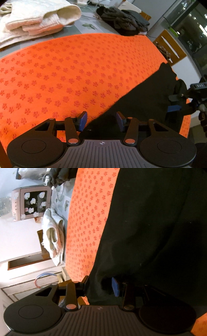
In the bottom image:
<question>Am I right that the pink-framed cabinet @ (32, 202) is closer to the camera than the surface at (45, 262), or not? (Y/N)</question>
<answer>Y</answer>
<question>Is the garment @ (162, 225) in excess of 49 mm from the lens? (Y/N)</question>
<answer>Y</answer>
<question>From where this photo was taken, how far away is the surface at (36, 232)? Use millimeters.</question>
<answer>935</answer>
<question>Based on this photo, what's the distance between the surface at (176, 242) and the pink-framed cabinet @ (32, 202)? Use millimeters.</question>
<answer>880</answer>
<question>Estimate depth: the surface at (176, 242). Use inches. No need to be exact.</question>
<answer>4</answer>
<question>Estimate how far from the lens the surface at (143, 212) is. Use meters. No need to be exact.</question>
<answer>0.12</answer>
